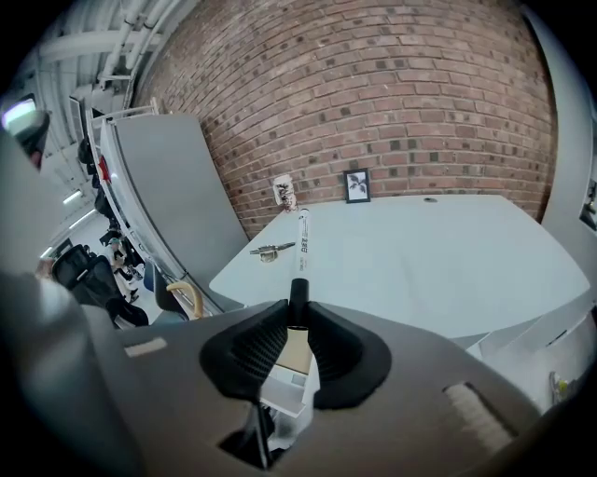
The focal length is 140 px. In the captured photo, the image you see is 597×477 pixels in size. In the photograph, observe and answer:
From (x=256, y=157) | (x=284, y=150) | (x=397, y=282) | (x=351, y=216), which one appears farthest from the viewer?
(x=256, y=157)

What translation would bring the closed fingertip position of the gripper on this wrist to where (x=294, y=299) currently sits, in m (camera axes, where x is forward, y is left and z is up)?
(0.002, -0.003, 0.001)

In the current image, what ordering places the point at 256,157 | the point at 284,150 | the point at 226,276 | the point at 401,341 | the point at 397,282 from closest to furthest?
1. the point at 401,341
2. the point at 397,282
3. the point at 226,276
4. the point at 284,150
5. the point at 256,157

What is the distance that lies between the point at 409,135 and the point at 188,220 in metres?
1.066

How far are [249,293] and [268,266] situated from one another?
0.094 metres

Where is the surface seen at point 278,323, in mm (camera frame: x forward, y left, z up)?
(94, 15, -66)

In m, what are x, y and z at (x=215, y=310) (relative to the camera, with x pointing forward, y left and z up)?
(0.714, 0.496, -0.454)

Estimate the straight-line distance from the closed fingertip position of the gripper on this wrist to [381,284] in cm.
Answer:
22.3

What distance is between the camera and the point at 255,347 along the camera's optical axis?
0.223ft

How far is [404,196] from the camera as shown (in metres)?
0.533

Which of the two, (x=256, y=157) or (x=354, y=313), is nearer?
(x=354, y=313)

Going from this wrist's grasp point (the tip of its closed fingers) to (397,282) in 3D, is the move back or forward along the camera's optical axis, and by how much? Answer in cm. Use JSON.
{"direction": "forward", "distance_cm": 12.9}

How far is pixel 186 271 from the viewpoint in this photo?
58.7 cm

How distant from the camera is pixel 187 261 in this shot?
0.600 metres

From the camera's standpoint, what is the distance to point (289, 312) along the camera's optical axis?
10.4cm

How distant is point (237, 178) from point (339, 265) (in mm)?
810

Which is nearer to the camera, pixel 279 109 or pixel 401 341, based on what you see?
pixel 401 341

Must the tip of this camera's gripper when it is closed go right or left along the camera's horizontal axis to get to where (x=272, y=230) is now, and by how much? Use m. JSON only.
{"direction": "left", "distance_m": 0.102}

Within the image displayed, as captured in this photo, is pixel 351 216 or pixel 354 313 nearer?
pixel 354 313

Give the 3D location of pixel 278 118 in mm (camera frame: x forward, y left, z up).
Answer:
(541, 94, 540)

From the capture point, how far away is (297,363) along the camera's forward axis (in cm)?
36.8

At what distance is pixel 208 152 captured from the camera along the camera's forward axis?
0.684 m

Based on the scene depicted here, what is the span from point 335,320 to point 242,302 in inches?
11.60

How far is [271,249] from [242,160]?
0.616 metres

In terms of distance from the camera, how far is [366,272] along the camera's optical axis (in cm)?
28.2

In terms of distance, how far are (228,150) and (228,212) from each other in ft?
1.268

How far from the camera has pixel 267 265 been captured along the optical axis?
0.396 metres
